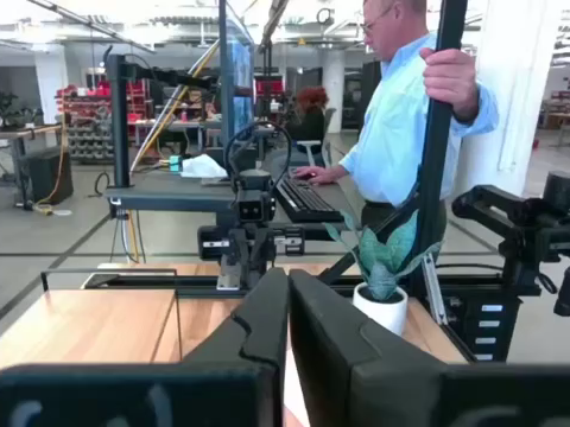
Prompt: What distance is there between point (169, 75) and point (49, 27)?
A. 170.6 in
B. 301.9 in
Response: A.

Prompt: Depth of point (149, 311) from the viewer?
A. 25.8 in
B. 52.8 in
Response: A.

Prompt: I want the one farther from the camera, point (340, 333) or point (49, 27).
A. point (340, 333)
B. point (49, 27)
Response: B.

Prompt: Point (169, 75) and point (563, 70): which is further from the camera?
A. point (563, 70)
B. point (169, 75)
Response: A.

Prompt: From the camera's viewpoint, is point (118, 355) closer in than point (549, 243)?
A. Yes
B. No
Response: A.

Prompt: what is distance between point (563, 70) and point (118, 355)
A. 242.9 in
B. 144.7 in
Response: A.

